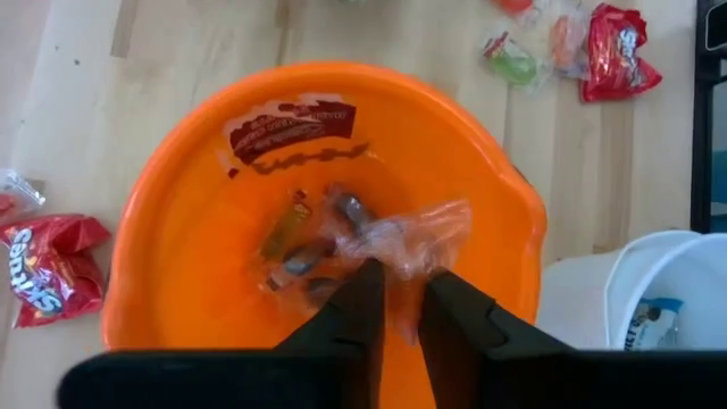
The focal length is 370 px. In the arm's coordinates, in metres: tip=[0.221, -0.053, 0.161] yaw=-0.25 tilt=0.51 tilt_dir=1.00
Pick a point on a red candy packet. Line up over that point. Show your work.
Red candy packet: pixel (57, 282)
Going straight down, the gripper lands at: (341, 263)
Offset right in the picture ≈ -0.175 m
Offset up in the picture ≈ -0.012 m
Picture right, in the arm's axes = (cos(yaw), sin(yaw)) = (cos(-0.25), sin(-0.25)) = (0.969, -0.247)
Picture up, in the arm's axes = (-sin(yaw), cos(yaw)) = (0.247, 0.969)
Move = offset right × picture right + offset up × picture up = -0.175 × (0.969, -0.247) + (-0.012) × (0.247, 0.969) = (-0.173, 0.032) m
Target = tip + move = (0.221, -0.053) + (-0.173, 0.032) = (0.048, -0.021) m
Distance to move = √((-0.173)² + 0.032²) = 0.176 m
Lined up to begin with (within 0.02 m)? 0.176 ≥ 0.02, so no
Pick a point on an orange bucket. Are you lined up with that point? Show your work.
Orange bucket: pixel (390, 141)
Going straight down, the gripper lands at: (341, 263)
Offset right in the picture ≈ 0.014 m
Offset up in the picture ≈ 0.065 m
Picture right, in the arm's axes = (cos(yaw), sin(yaw)) = (cos(-0.25), sin(-0.25)) = (0.969, -0.247)
Picture up, in the arm's axes = (-sin(yaw), cos(yaw)) = (0.247, 0.969)
Move = offset right × picture right + offset up × picture up = 0.014 × (0.969, -0.247) + 0.065 × (0.247, 0.969) = (0.030, 0.060) m
Target = tip + move = (0.221, -0.053) + (0.030, 0.060) = (0.251, 0.007) m
Distance to move = √(0.030² + 0.060²) = 0.067 m
Lined up (within 0.02 m)? 0.067 ≥ 0.02, so no
